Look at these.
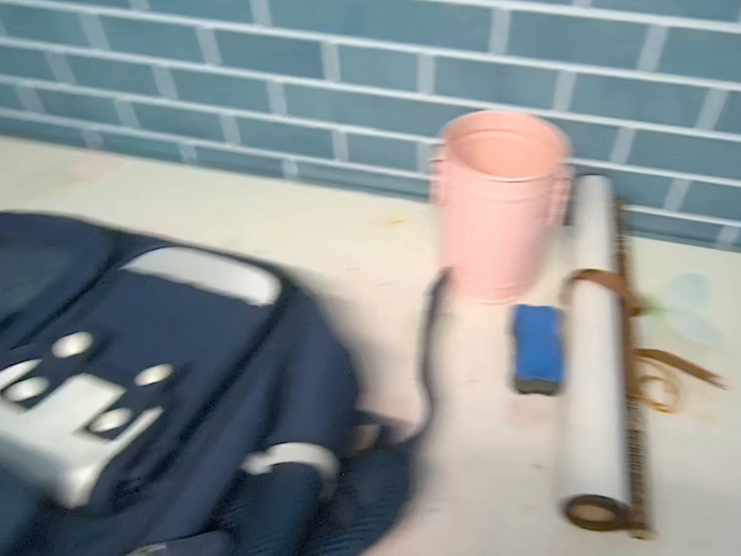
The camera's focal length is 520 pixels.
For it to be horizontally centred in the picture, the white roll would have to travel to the left.
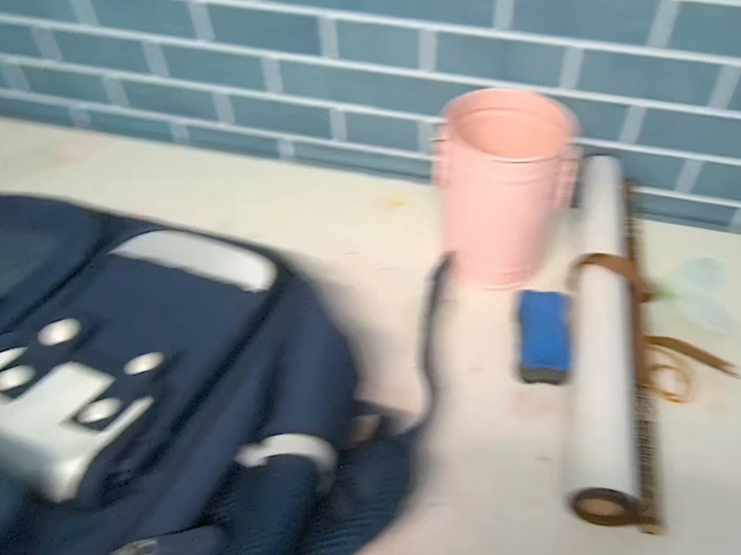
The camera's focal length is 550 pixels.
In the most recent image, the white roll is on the right.
